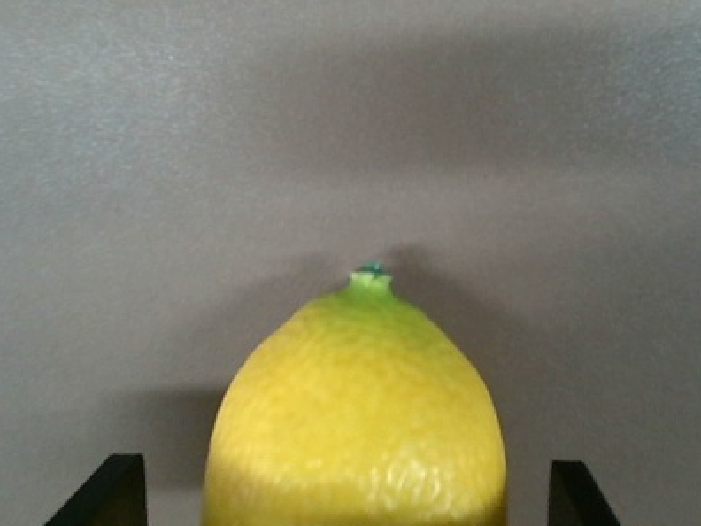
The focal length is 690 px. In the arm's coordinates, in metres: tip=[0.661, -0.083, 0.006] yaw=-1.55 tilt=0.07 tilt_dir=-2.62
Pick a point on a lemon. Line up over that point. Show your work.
Lemon: at (354, 475)
Going straight down, the gripper lands at: (348, 493)
Offset right in the image ≈ 0.003 m
Offset up in the image ≈ 0.027 m
Image right, in the arm's axes = (cos(yaw), sin(yaw)) = (cos(-1.55), sin(-1.55)) = (0.021, -1.000)
Image up, in the arm's axes = (-sin(yaw), cos(yaw)) = (1.000, 0.021)
Move = offset right × image right + offset up × image up = 0.003 × (0.021, -1.000) + 0.027 × (1.000, 0.021) = (0.027, -0.002) m
New position = tip + move = (0.661, -0.083) + (0.027, -0.002) = (0.688, -0.085) m
Distance to move = √(0.027² + (-0.002)²) = 0.027 m
Lined up already (within 0.02 m)? 0.027 ≥ 0.02, so no
